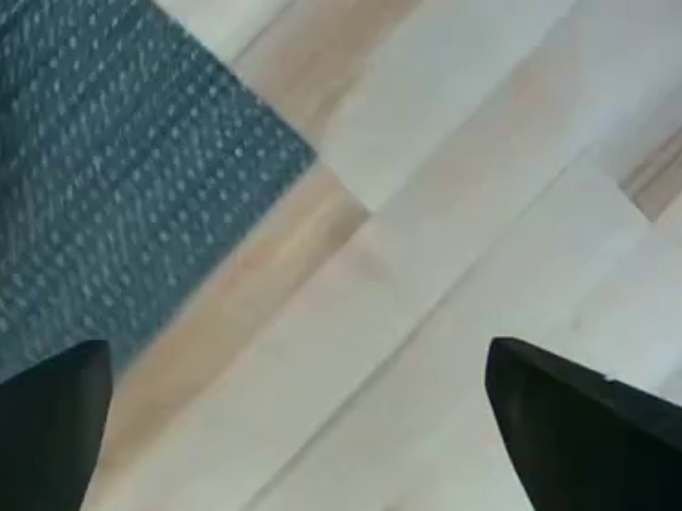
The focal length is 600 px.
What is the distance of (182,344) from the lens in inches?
8.62

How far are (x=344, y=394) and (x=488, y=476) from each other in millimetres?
71

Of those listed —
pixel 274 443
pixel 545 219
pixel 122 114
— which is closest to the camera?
pixel 122 114

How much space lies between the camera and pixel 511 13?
24.4cm

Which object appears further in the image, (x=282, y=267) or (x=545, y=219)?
(x=545, y=219)

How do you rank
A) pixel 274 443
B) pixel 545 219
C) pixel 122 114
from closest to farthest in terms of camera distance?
pixel 122 114, pixel 274 443, pixel 545 219

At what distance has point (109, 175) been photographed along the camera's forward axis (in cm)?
20.9

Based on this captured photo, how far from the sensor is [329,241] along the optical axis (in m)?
0.231

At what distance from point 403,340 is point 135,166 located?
0.404 feet

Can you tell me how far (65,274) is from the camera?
20.6 cm

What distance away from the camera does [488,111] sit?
0.800 ft

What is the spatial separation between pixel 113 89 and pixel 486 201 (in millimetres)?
149

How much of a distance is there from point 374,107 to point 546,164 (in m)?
0.074

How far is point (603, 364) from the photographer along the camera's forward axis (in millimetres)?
263

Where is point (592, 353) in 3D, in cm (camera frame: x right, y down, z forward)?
(10.2, 4.1, 26.2)

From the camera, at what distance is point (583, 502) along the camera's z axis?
0.086m

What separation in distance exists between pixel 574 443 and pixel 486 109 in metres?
0.178

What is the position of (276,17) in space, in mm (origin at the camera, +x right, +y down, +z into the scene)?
(-24, -88, 221)

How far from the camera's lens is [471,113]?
0.242 meters

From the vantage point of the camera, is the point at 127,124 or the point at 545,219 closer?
the point at 127,124

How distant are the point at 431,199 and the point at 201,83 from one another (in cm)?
9.8

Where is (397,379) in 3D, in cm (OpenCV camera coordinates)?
(2.2, 4.9, 24.1)

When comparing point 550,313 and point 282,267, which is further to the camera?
point 550,313
